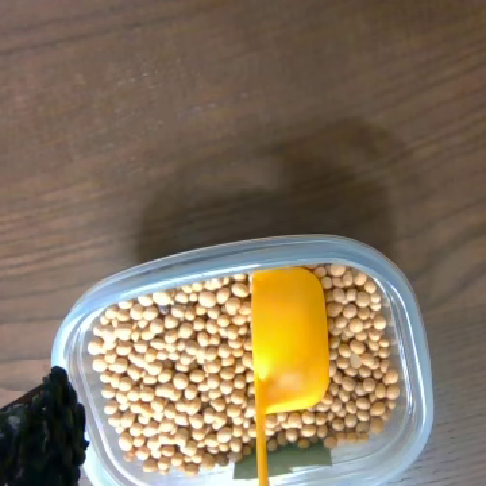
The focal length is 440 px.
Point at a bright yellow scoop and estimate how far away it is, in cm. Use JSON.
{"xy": [290, 319], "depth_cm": 19.0}
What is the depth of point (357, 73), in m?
0.23
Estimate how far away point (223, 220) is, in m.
0.25
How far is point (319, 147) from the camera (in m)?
0.24
